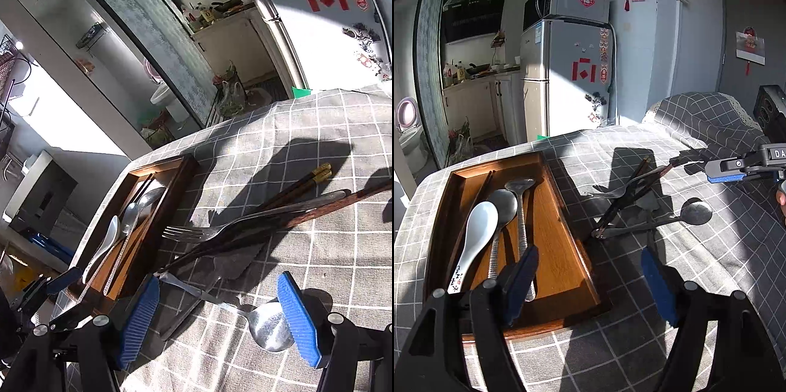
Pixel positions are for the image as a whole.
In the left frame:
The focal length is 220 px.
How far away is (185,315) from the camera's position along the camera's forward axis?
199mm

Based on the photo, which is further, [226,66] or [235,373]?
[226,66]

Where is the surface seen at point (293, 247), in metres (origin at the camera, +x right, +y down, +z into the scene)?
(0.086, 0.045, 0.181)

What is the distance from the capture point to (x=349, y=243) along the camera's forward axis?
150 mm

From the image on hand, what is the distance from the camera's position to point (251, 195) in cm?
25.0

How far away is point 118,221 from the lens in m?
0.333

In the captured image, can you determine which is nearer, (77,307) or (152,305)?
(152,305)

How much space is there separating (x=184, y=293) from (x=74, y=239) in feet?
3.637

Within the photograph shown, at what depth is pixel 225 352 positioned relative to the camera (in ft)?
0.496

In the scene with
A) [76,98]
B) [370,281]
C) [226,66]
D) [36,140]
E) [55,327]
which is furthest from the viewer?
[226,66]

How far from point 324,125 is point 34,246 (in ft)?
4.730

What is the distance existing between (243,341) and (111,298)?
19.3cm

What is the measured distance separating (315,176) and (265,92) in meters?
1.749

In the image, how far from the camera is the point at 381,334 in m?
0.051

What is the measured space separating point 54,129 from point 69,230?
594 millimetres

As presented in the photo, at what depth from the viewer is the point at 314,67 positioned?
0.601 metres

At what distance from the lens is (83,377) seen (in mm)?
43

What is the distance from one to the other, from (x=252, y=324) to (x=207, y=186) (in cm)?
19.6

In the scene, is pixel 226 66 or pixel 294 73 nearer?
pixel 294 73

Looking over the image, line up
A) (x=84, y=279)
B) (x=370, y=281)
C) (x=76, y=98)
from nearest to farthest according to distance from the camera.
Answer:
1. (x=370, y=281)
2. (x=84, y=279)
3. (x=76, y=98)

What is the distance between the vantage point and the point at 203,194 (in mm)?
304

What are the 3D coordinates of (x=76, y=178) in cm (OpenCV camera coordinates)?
(-60.2, -9.6, 99.9)

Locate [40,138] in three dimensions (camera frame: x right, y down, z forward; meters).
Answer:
(-0.708, -0.277, 0.804)
